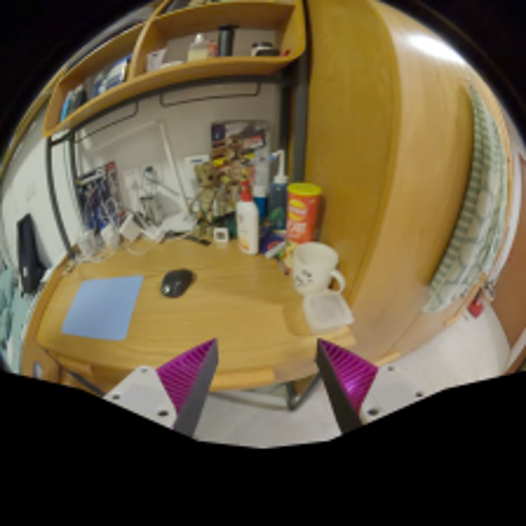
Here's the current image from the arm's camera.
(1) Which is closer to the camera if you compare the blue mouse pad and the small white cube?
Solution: the blue mouse pad
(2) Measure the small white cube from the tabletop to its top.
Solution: 3.7 centimeters
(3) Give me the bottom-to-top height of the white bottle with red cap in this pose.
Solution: 15.1 centimeters
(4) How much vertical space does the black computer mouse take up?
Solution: 3.0 centimeters
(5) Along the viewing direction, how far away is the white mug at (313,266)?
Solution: 39.5 centimeters
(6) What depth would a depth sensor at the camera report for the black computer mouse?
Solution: 44.5 centimeters
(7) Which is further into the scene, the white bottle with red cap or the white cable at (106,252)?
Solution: the white cable
